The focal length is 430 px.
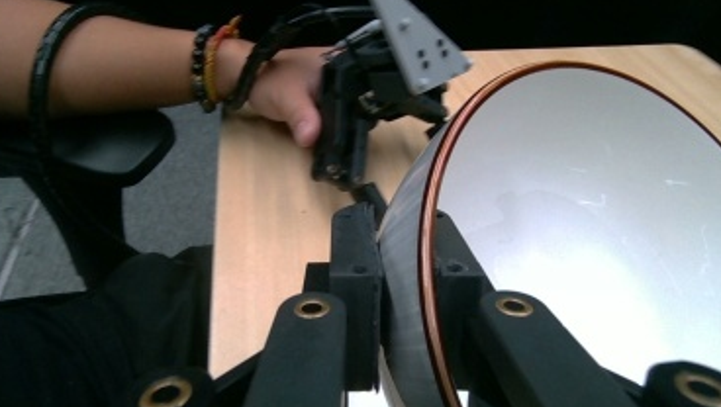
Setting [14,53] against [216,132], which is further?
[216,132]

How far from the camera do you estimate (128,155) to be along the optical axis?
34.6 cm

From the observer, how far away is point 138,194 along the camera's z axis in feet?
3.757

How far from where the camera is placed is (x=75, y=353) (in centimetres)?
28.0

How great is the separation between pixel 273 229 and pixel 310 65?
0.127 metres

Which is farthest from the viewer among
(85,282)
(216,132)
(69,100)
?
(216,132)

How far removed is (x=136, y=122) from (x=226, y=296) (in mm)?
194

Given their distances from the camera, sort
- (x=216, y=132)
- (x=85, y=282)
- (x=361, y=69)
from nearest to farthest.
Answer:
(x=361, y=69), (x=85, y=282), (x=216, y=132)

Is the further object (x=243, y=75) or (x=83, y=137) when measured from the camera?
(x=83, y=137)

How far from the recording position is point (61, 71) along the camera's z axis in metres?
0.316

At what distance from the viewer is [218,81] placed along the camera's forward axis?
34.2cm

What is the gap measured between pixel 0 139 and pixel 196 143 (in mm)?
983

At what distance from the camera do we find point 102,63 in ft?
1.061

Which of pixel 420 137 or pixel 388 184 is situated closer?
pixel 388 184

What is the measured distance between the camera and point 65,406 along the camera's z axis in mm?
248

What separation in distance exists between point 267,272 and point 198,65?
17.2 cm

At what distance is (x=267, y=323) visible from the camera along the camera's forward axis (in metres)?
0.264

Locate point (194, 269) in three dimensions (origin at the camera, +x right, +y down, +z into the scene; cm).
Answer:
(-13.9, 5.5, 35.5)

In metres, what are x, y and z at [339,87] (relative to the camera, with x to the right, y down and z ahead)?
(-0.014, -0.077, 0.283)

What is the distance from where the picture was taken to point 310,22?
29.0 centimetres

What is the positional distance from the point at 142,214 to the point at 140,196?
6.7 centimetres

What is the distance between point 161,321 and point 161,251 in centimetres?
80.2

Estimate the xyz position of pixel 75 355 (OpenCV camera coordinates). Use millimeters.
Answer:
(-190, 101, 278)
